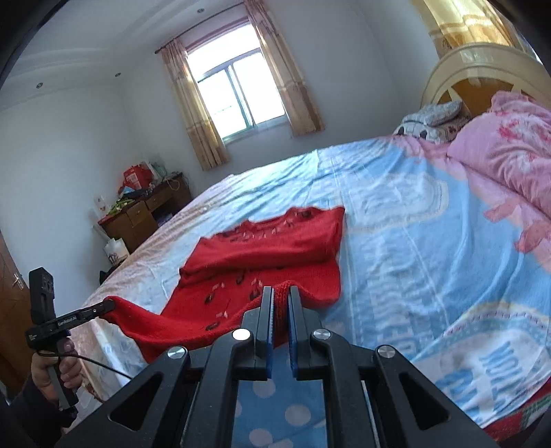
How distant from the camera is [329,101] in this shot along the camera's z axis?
1.758 m

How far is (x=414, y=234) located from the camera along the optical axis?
32.7 centimetres

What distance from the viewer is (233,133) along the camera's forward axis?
2.178m

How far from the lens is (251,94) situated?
1947 mm

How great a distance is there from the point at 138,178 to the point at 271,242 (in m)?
2.384

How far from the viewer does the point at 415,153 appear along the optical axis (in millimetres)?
667

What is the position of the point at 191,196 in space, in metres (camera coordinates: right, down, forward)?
(-1.128, -0.534, 2.578)

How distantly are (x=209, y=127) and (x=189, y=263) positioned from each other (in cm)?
210.7

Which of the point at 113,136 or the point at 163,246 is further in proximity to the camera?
the point at 113,136

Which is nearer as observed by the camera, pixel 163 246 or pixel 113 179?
pixel 163 246

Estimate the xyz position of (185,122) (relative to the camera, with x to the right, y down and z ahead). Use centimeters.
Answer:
(-107.9, -133.5, 204.1)

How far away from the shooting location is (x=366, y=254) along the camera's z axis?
0.338 metres

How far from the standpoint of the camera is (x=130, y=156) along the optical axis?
7.024ft

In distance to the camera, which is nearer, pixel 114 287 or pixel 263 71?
pixel 114 287

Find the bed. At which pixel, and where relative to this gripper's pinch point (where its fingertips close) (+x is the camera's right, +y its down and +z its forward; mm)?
(395, 214), offset (251, -85, 270)

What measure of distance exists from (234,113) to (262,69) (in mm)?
628

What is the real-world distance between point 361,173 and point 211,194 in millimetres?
904

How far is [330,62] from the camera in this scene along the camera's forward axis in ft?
5.036
